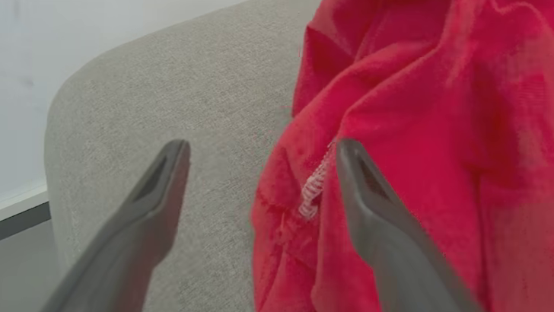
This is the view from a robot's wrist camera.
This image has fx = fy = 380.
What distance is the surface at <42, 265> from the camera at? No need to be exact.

around 54 cm

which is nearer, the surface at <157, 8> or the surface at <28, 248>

the surface at <157, 8>

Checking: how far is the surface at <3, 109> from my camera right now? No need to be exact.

around 47 cm

